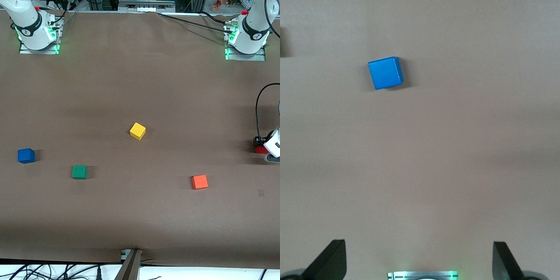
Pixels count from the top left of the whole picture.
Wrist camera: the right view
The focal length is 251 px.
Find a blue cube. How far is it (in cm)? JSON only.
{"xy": [385, 72], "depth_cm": 45.4}
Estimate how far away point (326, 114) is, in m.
0.527
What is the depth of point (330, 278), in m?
0.128
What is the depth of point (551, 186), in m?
0.593
